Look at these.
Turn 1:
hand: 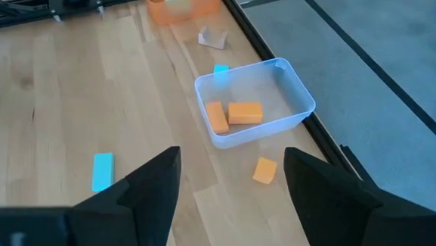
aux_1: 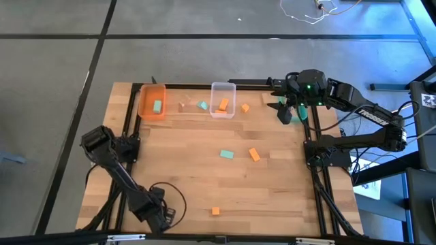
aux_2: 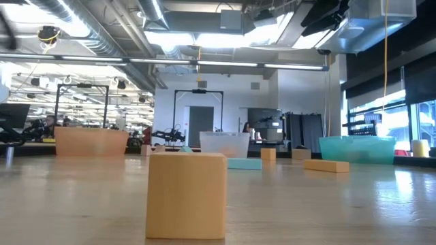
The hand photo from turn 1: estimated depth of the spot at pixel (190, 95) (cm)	50
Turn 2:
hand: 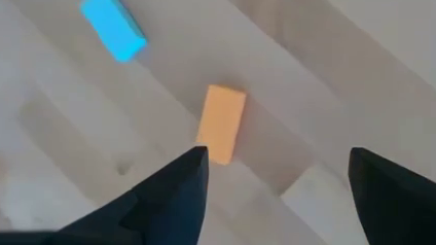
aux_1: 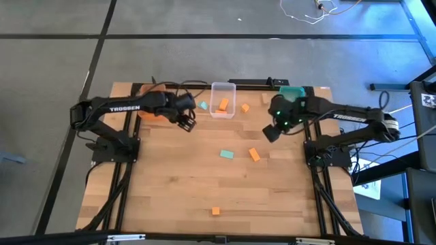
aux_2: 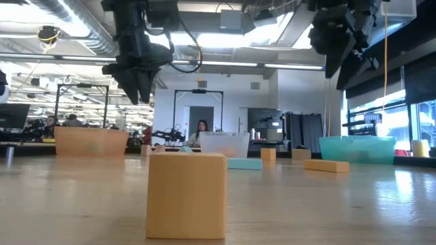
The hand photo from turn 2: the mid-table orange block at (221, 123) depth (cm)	27
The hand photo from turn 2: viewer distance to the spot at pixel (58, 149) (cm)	36
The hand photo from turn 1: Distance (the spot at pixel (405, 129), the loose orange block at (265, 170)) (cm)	145
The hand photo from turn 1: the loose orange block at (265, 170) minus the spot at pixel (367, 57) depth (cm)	-132
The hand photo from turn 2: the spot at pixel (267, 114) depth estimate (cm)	27
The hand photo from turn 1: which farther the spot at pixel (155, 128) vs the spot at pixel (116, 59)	spot at pixel (116, 59)
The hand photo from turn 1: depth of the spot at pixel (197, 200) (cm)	40
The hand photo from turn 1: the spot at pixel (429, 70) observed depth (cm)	169
